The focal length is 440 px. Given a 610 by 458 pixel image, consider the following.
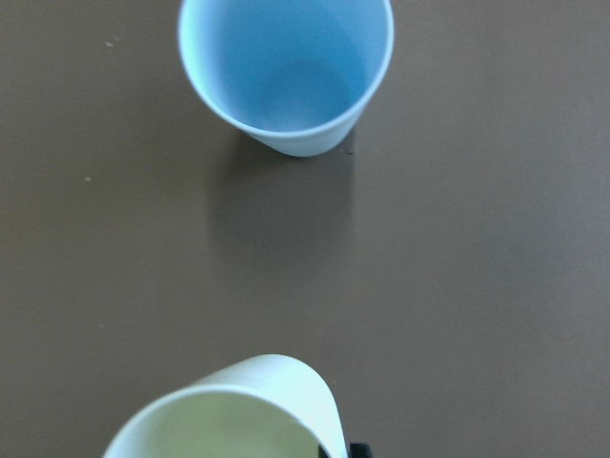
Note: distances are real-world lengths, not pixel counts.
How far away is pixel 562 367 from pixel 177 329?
0.200 m

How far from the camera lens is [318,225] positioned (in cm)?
23.5

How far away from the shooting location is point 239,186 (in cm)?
24.0

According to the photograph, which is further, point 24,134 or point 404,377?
point 24,134

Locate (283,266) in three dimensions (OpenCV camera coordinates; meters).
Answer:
(-0.012, 0.021, 0.236)

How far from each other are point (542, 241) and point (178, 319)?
7.69 inches

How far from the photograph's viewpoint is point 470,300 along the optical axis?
22.7 cm

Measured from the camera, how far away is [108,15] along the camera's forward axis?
252 millimetres

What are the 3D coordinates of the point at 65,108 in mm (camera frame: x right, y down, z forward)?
(-137, -68, 250)

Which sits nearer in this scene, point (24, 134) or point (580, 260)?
point (580, 260)

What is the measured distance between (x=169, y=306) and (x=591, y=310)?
0.719 feet

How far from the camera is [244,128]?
0.155 m

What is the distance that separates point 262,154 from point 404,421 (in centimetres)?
15.9

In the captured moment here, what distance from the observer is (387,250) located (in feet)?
0.761

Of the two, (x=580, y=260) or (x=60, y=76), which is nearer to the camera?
(x=580, y=260)

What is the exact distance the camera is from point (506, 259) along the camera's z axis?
22.7 centimetres

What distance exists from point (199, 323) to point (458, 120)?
0.176m

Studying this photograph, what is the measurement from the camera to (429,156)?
0.765ft

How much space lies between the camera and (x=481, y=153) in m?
0.231

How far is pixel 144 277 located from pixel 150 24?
14.2 centimetres

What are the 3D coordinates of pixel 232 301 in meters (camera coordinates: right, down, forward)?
(-0.040, 0.039, 0.237)
